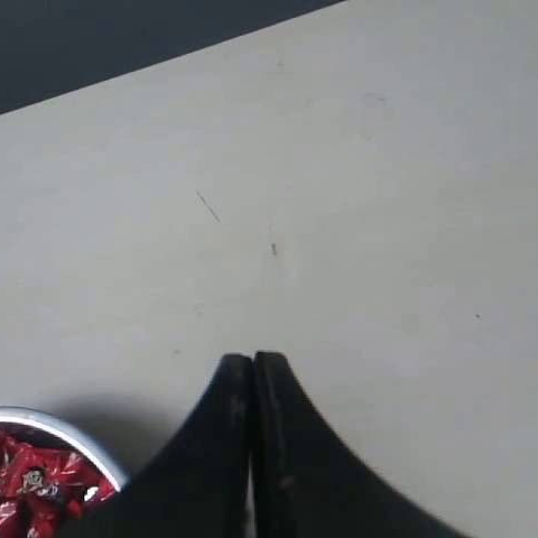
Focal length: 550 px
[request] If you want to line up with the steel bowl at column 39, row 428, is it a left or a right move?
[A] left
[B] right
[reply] [A] left
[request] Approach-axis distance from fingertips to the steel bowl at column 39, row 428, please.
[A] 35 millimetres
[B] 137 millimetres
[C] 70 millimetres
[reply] [B] 137 millimetres
